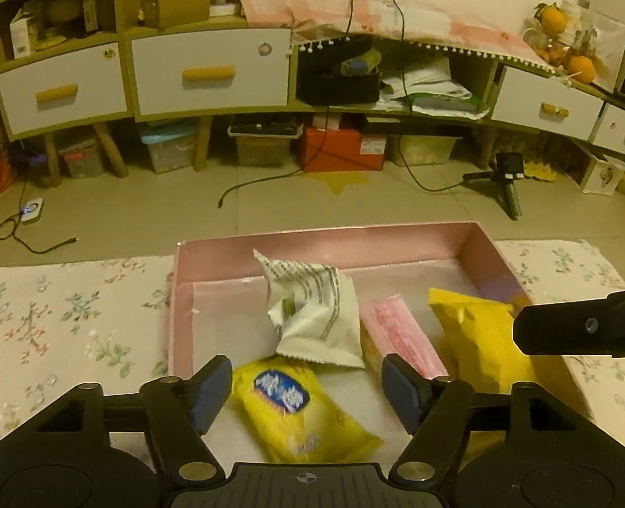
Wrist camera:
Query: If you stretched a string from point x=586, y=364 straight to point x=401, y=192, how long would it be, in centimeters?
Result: 76.8
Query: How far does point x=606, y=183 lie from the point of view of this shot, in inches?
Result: 44.5
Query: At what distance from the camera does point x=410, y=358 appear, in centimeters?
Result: 22.3
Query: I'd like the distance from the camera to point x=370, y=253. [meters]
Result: 0.309
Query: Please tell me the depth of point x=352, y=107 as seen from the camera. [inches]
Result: 34.7
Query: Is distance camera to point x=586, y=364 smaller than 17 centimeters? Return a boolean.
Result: false
